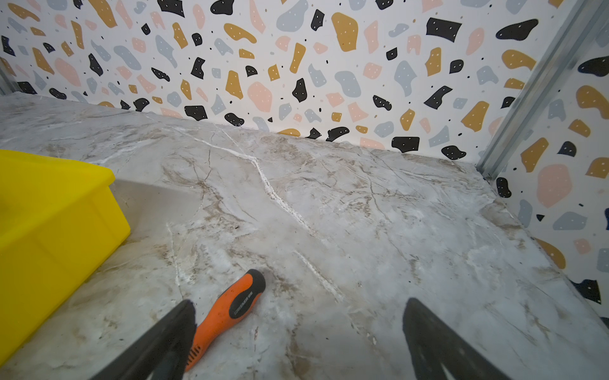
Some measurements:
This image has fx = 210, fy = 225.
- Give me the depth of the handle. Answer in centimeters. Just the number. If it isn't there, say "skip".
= 16.7
